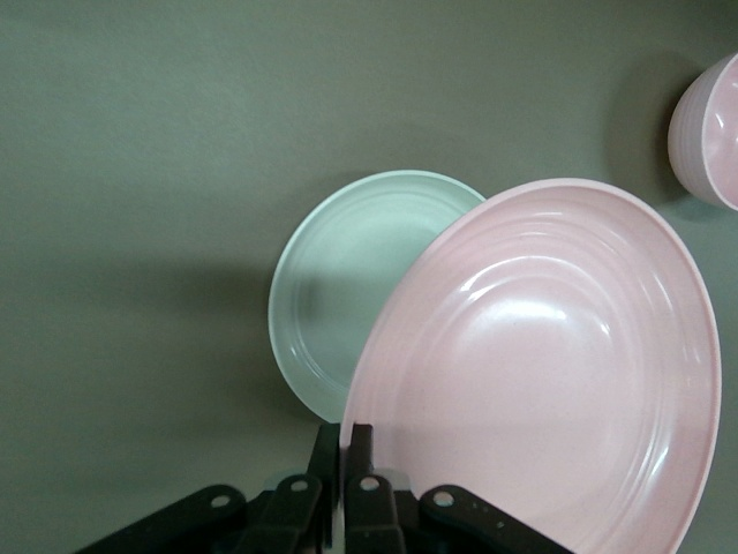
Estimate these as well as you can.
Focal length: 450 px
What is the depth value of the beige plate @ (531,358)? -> 18.2cm
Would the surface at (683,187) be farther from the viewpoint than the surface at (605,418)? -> yes
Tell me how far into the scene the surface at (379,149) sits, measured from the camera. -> 32.5cm
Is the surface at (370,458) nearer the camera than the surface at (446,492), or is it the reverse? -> the surface at (446,492)
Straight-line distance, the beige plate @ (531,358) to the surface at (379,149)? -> 20.0cm
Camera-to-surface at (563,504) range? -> 19.4cm
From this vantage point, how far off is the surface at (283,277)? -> 29.8cm
